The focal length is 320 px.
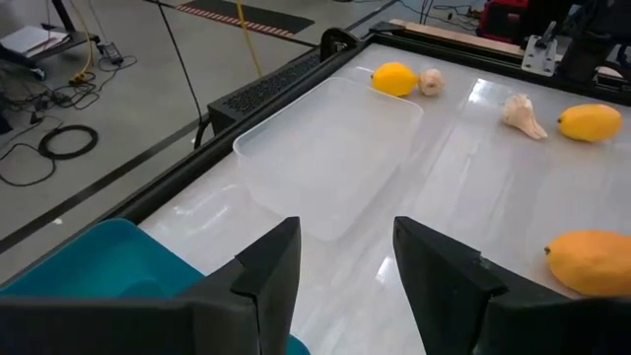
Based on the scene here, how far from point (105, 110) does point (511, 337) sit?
8.029 ft

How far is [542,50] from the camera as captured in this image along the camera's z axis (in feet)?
1.98

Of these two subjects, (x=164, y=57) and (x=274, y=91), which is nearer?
(x=274, y=91)

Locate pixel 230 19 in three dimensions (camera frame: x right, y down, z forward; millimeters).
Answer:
(-911, -1675, 3294)

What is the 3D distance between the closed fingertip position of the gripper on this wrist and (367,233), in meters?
0.21

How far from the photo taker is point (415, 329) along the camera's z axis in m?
0.25

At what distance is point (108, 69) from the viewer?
2.43 m

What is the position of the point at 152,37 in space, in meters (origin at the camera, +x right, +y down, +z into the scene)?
(-1.510, -1.301, 2.885)

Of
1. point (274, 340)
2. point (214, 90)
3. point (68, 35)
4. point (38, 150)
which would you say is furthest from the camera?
point (68, 35)

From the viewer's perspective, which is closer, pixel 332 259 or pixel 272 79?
pixel 332 259

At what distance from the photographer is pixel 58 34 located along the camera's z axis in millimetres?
2444

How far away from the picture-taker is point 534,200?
352 mm

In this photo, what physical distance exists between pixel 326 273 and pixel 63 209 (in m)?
1.62

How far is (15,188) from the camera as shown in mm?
1505

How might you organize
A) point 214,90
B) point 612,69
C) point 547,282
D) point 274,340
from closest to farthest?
point 274,340 → point 547,282 → point 612,69 → point 214,90

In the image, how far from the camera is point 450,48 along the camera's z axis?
61.6 centimetres

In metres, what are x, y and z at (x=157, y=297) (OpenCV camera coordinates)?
(-0.132, 0.096, 0.260)

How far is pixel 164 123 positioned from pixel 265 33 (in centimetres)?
160.4

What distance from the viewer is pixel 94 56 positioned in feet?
8.44

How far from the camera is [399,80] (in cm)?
48.2

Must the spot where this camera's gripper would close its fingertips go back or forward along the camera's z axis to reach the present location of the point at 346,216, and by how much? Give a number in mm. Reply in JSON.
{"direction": "forward", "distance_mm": 191}

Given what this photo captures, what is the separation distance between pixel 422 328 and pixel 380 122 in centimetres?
33.2

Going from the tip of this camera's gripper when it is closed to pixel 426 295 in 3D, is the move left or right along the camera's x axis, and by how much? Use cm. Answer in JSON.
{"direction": "right", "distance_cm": 1.7}

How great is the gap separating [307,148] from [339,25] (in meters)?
3.25

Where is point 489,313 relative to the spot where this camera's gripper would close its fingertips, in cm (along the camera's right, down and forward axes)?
(2.0, 0.4, -5.4)

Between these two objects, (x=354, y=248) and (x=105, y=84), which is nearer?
(x=354, y=248)

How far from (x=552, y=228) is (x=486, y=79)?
0.33 metres
